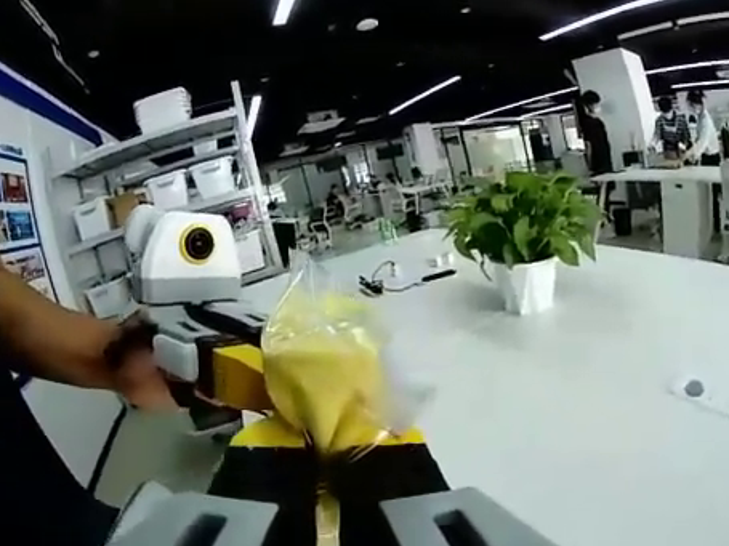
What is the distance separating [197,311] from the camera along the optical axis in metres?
0.206

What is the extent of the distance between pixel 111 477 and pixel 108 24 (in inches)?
130.61

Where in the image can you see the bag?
(326, 365)

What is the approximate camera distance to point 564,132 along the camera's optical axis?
4.596 m

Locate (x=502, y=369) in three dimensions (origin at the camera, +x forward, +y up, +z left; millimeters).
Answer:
(554, -172, -249)

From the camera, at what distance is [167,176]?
188.1 centimetres

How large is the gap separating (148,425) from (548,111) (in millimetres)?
6696

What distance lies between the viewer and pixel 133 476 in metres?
1.300

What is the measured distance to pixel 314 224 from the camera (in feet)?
18.298

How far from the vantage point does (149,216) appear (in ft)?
0.680

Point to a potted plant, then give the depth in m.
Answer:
(521,229), 0.586 m

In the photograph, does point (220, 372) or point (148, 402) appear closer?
point (220, 372)

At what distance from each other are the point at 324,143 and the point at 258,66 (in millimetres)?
2290

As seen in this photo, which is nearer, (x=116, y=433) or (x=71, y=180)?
(x=116, y=433)

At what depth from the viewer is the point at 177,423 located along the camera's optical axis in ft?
5.960

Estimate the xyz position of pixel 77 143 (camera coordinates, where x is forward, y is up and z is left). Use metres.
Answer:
(2.195, 1.256, 2.731)

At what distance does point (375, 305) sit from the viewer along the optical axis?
3.340 feet

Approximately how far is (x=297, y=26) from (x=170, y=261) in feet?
11.517
